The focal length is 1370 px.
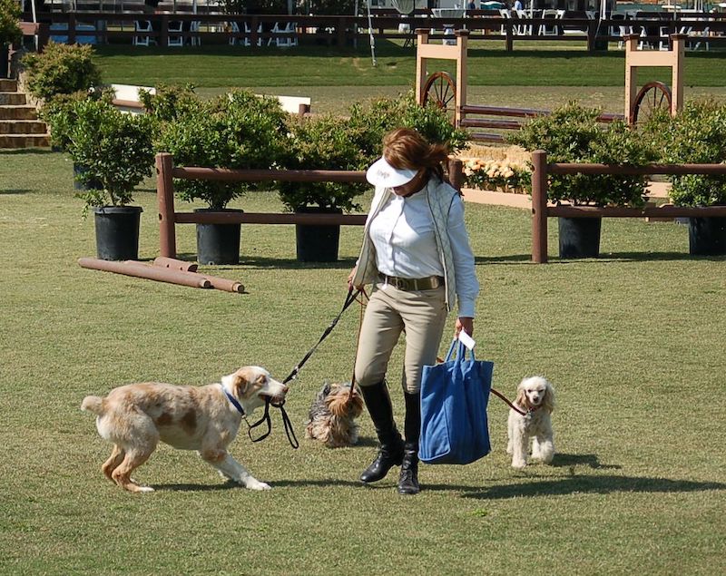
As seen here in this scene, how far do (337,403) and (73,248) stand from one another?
8274mm

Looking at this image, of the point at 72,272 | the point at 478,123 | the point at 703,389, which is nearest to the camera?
the point at 703,389

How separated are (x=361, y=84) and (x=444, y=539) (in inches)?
1239

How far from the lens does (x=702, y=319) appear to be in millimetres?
11555

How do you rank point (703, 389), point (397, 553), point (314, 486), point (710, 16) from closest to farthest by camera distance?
point (397, 553) → point (314, 486) → point (703, 389) → point (710, 16)

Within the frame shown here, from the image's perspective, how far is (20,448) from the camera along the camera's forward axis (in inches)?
301

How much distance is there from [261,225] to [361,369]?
11.0 metres

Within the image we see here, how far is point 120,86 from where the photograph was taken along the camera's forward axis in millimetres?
28016

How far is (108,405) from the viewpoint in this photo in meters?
6.61

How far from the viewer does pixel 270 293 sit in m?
12.8

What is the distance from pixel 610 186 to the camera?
15039 millimetres

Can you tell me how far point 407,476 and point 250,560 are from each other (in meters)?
1.29

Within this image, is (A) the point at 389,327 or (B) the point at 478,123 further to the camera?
(B) the point at 478,123

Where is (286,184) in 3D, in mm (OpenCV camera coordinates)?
(-826, -1115, 14727)

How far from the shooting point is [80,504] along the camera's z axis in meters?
6.59

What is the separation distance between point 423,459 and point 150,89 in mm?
20414

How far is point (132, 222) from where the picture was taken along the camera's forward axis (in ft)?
47.5

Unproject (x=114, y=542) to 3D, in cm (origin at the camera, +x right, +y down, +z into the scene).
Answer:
(-109, 112, 600)

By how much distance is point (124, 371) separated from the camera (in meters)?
9.55

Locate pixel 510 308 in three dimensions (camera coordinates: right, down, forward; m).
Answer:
(1.30, 0.18, 12.09)

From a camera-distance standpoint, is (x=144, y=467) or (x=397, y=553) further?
(x=144, y=467)

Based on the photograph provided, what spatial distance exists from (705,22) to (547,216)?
27208 millimetres

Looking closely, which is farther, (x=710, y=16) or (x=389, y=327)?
(x=710, y=16)
